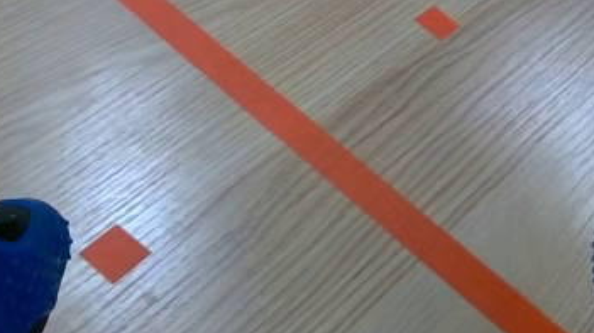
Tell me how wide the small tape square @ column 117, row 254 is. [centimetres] 1.9 cm.
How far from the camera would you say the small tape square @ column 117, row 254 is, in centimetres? 26.2 cm.
